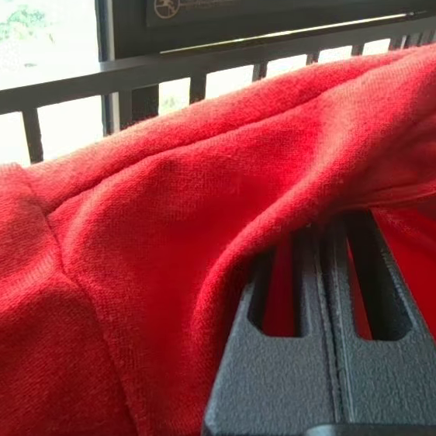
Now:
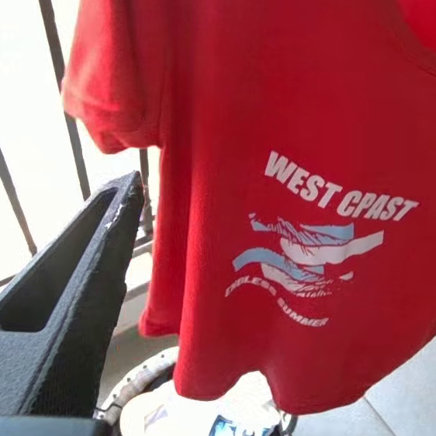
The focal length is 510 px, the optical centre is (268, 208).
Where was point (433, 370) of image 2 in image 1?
out of view
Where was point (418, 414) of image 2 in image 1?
out of view
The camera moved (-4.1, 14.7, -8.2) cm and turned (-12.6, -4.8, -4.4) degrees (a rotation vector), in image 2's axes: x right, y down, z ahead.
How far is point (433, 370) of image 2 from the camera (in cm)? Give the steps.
Match in image 1: out of view, so can't triangulate
Estimated depth ≈ 136.2 cm
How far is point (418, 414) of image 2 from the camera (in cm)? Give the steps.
Match in image 1: out of view, so can't triangulate
Estimated depth ≈ 129.7 cm
